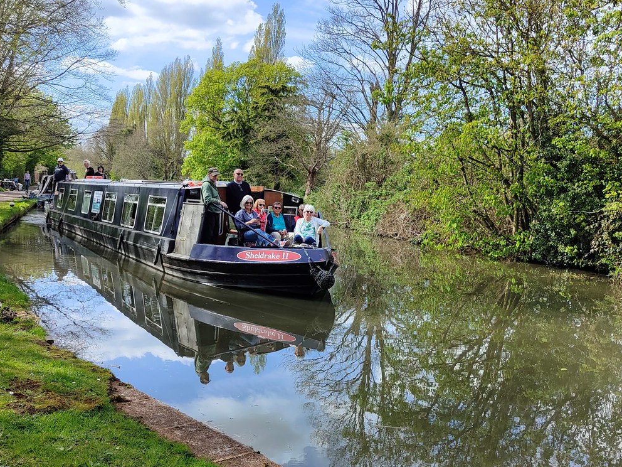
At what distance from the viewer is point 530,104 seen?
1302 centimetres

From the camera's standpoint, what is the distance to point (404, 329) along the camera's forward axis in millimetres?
7491

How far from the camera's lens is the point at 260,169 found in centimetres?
3033

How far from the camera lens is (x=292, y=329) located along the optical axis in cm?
715

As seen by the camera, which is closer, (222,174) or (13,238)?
(13,238)

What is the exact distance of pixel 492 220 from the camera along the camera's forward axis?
15054 millimetres

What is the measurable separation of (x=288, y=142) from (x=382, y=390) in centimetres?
2452

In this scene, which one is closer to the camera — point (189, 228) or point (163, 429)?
point (163, 429)

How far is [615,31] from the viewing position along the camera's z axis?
35.0 feet

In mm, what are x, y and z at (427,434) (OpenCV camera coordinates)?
(973, 1688, 4296)

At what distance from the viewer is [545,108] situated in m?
12.9

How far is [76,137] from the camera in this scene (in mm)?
24852

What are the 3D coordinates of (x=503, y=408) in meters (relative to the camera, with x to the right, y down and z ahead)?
(1.84, 1.68, 4.94)

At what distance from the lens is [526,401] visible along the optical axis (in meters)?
5.14

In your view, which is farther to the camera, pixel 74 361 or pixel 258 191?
pixel 258 191

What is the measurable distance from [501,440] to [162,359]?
143 inches

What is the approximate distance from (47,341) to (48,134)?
22191 millimetres

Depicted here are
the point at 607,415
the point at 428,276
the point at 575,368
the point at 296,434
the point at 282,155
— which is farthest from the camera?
the point at 282,155

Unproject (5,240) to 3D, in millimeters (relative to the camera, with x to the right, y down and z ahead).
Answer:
(-8202, 175, 13283)

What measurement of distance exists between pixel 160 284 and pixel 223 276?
64.1 inches

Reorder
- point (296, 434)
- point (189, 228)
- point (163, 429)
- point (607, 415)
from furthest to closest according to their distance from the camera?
point (189, 228), point (607, 415), point (296, 434), point (163, 429)

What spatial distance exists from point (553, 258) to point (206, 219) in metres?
9.57

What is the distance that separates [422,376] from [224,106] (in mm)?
30894
